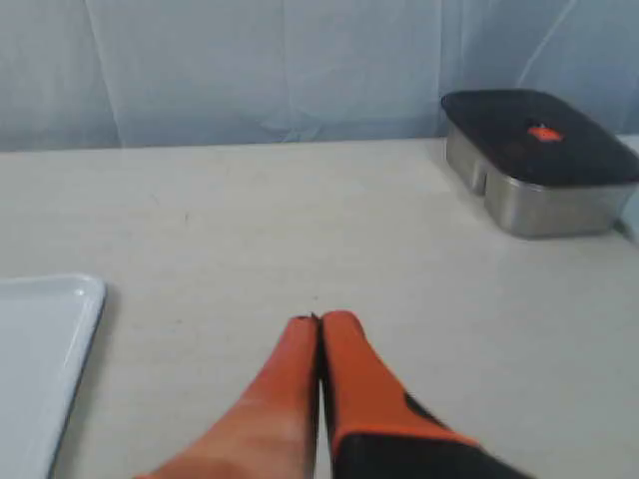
Find which of the black lid near (539, 161) and the spot at (78, 462) lies farther from the camera.
=> The black lid near (539, 161)
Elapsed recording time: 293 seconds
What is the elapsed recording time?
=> The elapsed recording time is 293 seconds.
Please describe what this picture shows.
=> The picture shows orange and black gripper fingers above a pale tabletop, with a silver container with a black top at the upper right and part of a white tray at the left edge.
Could you estimate how far the spot at (33, 254) is from the camera?
=> 0.469 meters
what is distance between the black lid near (539, 161) and the spot at (40, 257)
=> 0.484 meters
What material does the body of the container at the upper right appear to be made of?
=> Shiny metal
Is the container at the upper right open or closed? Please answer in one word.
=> Closed
